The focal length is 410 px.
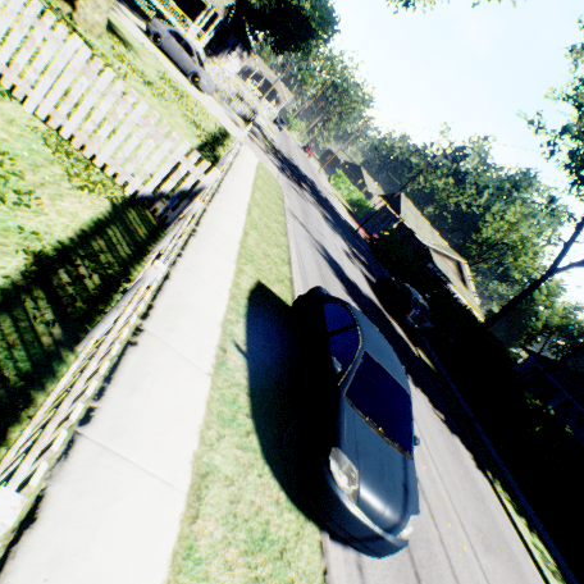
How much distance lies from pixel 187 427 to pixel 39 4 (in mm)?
6649

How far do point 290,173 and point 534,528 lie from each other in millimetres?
26527

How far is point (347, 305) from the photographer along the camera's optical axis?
24.5 ft

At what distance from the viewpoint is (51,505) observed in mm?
2919

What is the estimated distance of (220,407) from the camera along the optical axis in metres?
5.14

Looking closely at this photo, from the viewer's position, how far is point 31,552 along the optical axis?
2.64 meters

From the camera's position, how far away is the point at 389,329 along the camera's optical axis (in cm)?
1843

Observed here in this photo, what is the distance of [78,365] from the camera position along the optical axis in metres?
3.63

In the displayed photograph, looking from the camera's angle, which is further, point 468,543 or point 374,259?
point 374,259

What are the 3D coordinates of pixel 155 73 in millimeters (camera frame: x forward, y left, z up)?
(18025, 6094, 9751)

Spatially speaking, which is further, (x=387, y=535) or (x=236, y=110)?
(x=236, y=110)

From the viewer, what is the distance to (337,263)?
789 inches

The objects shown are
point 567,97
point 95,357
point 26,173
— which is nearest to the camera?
point 95,357

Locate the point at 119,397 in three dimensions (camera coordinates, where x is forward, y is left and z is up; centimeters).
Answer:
(404, 170, -104)

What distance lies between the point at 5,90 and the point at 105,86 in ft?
5.42

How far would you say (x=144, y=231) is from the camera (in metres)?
7.03

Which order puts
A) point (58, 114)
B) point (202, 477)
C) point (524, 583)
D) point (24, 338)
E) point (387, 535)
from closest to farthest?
point (24, 338) < point (202, 477) < point (387, 535) < point (58, 114) < point (524, 583)

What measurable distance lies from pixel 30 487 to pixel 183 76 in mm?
27215

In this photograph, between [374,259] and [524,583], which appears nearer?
[524,583]

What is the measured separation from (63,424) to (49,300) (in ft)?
8.72

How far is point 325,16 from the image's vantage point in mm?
41704

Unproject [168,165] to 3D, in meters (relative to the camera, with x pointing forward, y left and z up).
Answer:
(7.24, 2.21, 2.26)

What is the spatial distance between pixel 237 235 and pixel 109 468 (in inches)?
304
